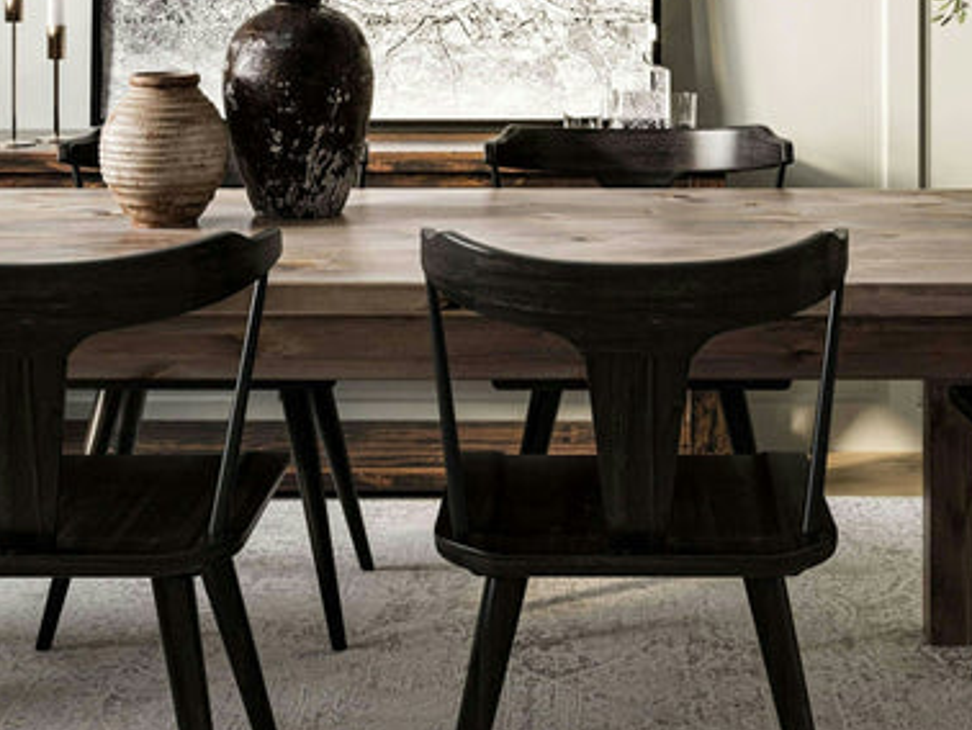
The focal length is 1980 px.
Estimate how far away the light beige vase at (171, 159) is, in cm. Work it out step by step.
Endpoints: (163, 70), (163, 228)
Physical size ≈ 21.9 cm
Size in pixels = 228 − 70 = 158 px
Depth = focal length × physical size / size in pixels = 1980 × 21.9 / 158 = 274.4 cm
